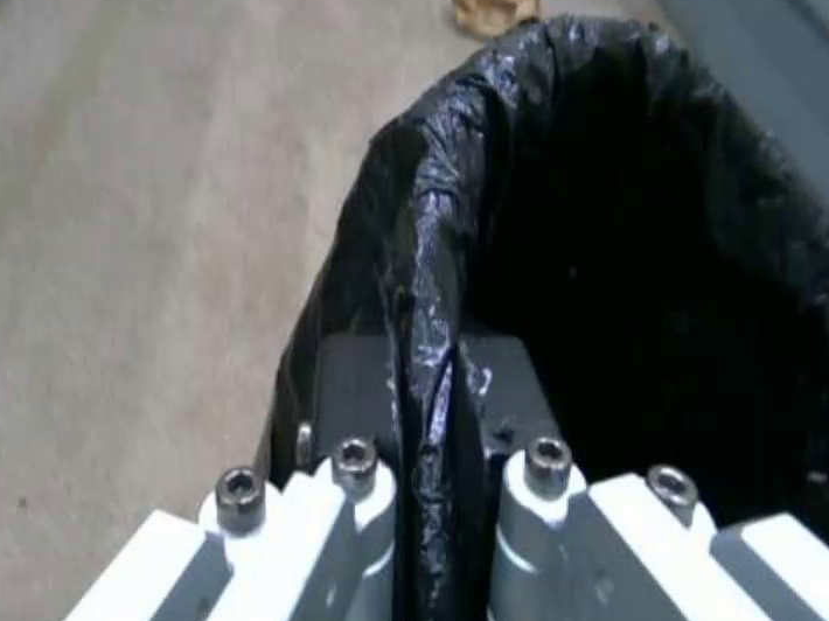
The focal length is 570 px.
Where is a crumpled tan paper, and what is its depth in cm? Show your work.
Location: (497, 4)
Opposite edges: (451, 15), (540, 0)
Span in pixels = √((540 − 451)² + (15 − 0)²) = 90 px
Real span ≈ 15.6 cm
Distance = focal length × real span / span in pixels = 570 × 15.6 / 90 = 98.8 cm
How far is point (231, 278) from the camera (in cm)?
60.7
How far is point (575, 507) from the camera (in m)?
0.08
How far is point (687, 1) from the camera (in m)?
1.23
